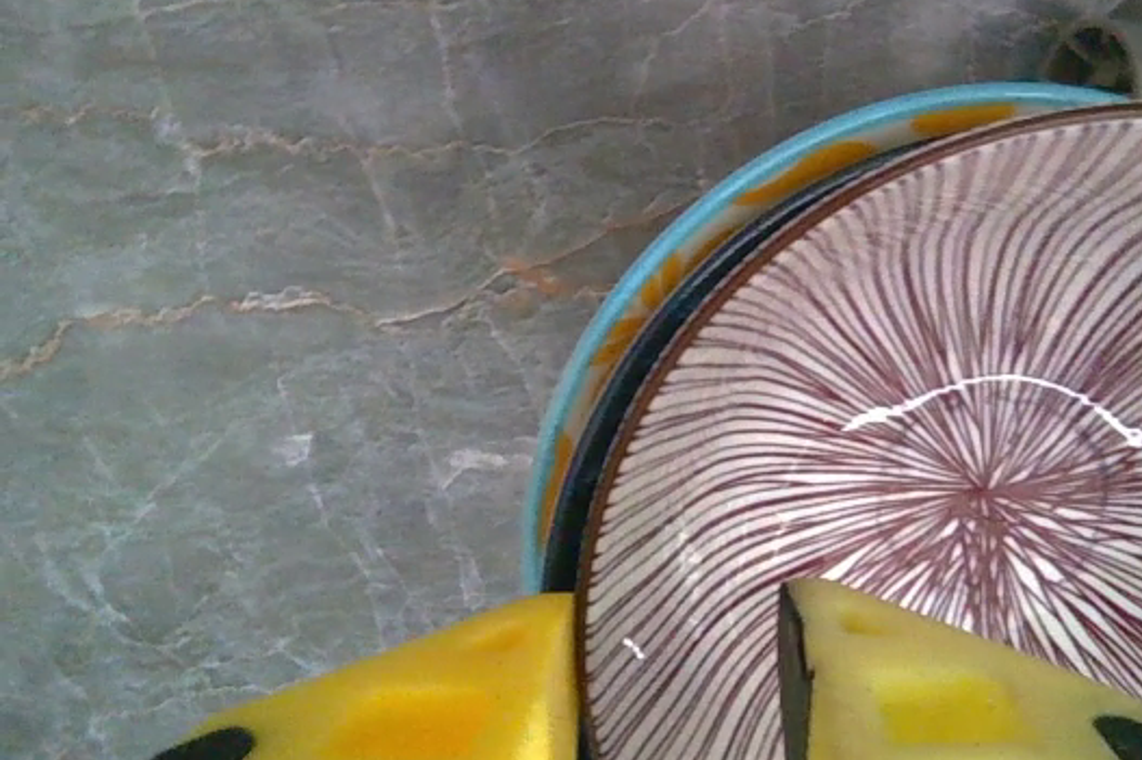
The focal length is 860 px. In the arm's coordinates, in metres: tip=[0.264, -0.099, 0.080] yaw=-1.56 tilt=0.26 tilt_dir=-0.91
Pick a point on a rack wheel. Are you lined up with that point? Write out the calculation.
Rack wheel: pixel (1140, 40)
Spot straight below the gripper: (618, 389)
Error right in the image ≈ 0.077 m
Error up in the image ≈ 0.061 m
Image right, in the arm's axes = (cos(yaw), sin(yaw)) = (cos(-1.56), sin(-1.56)) = (0.011, -1.000)
Image up, in the arm's axes = (-sin(yaw), cos(yaw)) = (1.000, 0.011)
Move = error right × image right + error up × image up = 0.077 × (0.011, -1.000) + 0.061 × (1.000, 0.011) = (0.062, -0.076) m
Target = tip + move = (0.264, -0.099) + (0.062, -0.076) = (0.326, -0.175) m
Length of the move = √(0.062² + (-0.076)²) = 0.098 m
Lined up (within 0.02 m)? 0.098 ≥ 0.02, so no
